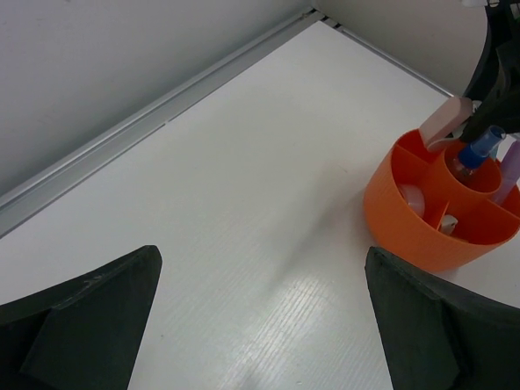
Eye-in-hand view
### Sideways, where's the lilac stick compared to the fingertips? Tell me briefly.
It comes to 0.253 metres to the right.

### How far must the jaws travel forward to reach the level of the lilac stick? Tell me briefly.
0.178 metres.

